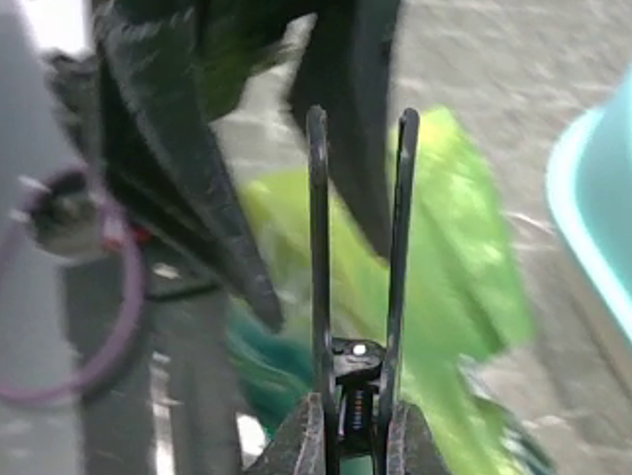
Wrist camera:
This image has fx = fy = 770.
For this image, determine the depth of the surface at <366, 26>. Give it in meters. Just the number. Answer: 0.235
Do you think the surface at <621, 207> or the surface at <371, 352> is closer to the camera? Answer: surface at <371, 352>
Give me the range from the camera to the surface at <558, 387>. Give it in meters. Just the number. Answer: 0.496
